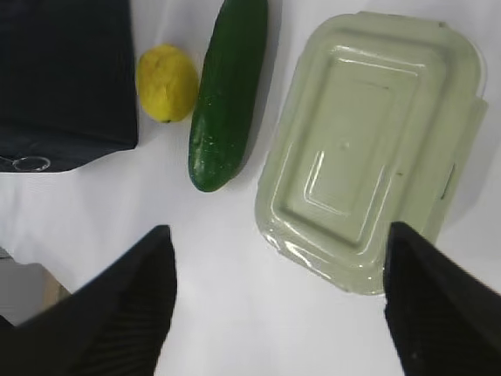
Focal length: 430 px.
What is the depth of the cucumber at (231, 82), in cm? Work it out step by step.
Actual size ≈ 4.2 cm
Edge pixels: (202, 76), (256, 87)
Size in pixels = √((256 − 202)² + (87 − 76)²) = 55 px
Distance from the camera = focal length × actual size ÷ size in pixels = 430 × 4.2 ÷ 55 = 32.8 cm
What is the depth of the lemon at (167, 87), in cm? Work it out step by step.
Actual size ≈ 6.6 cm
Edge pixels: (167, 44), (167, 121)
Size in pixels = 121 − 44 = 77 px
Distance from the camera = focal length × actual size ÷ size in pixels = 430 × 6.6 ÷ 77 = 36.9 cm
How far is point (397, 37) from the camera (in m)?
0.22
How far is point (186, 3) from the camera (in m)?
0.41
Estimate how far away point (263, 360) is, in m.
0.33
